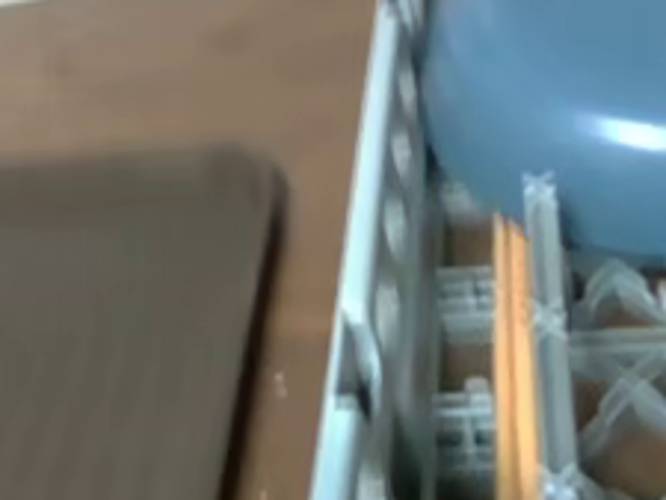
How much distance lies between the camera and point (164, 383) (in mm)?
400

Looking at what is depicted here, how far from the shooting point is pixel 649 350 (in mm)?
347

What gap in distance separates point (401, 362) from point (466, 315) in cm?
7.7

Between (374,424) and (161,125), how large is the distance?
30.0 cm

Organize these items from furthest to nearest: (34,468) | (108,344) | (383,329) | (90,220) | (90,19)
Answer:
(90,19) → (90,220) → (108,344) → (34,468) → (383,329)

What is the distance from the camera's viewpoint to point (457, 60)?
1.185 feet

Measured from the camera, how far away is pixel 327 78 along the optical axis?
52.9cm

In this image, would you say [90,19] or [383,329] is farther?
[90,19]

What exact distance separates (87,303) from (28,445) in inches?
2.94

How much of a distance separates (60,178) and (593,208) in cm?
28.7

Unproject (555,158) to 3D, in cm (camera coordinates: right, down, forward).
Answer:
(7.8, -3.2, 33.0)

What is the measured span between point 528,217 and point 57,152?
1.020 feet

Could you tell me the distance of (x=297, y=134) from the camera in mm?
500

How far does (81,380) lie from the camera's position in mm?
410

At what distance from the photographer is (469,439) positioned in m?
0.334

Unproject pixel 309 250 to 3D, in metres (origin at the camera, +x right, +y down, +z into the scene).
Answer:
(-0.010, -0.001, 0.438)

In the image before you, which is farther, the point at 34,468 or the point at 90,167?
the point at 90,167

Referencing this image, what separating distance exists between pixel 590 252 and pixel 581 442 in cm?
7.6

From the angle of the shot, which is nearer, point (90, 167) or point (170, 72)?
point (90, 167)

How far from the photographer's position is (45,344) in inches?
16.87

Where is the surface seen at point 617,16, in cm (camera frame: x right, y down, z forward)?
(10.4, -8.5, 34.1)

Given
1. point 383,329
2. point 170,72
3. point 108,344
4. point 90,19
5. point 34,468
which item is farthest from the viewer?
point 90,19

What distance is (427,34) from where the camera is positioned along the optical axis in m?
0.409
